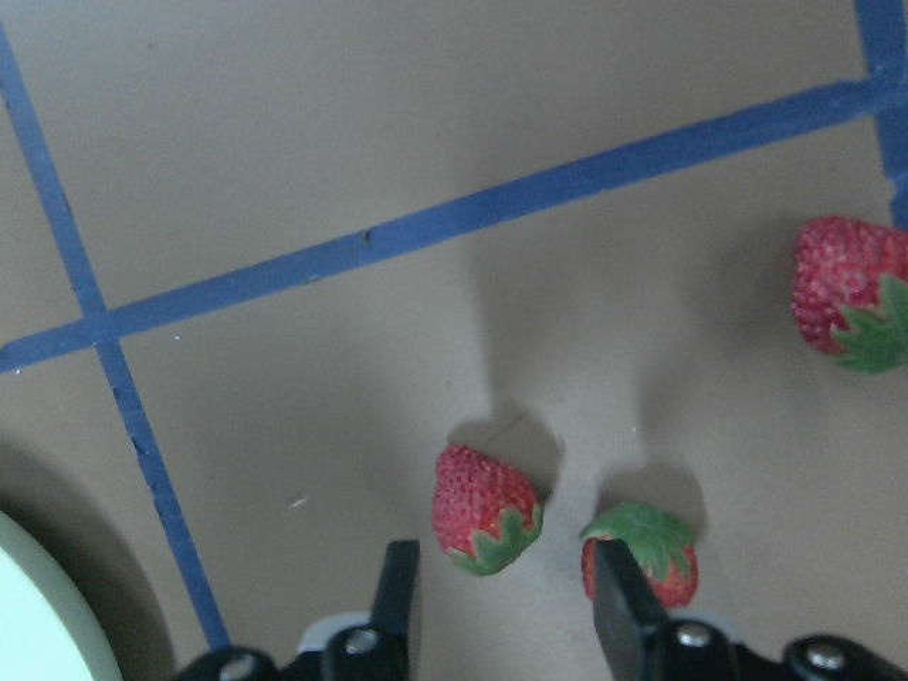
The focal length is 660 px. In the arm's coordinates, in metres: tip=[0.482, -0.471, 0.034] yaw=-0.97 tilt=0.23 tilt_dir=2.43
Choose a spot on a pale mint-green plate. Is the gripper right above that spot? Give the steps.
Pale mint-green plate: at (43, 644)
Where the gripper would land: (514, 553)
Error right in the image ≈ -0.178 m
Error up in the image ≈ -0.062 m
Image right, in the arm's axes = (cos(yaw), sin(yaw)) = (cos(-0.97), sin(-0.97)) = (0.565, -0.825)
Image up, in the arm's axes = (-sin(yaw), cos(yaw)) = (0.825, 0.565)
Move = error right × image right + error up × image up = -0.178 × (0.565, -0.825) + (-0.062) × (0.825, 0.565) = (-0.152, 0.112) m
New position = tip + move = (0.482, -0.471) + (-0.152, 0.112) = (0.330, -0.359) m
Distance to move = √((-0.152)² + 0.112²) = 0.189 m
Lined up (within 0.02 m)? 0.189 ≥ 0.02, so no
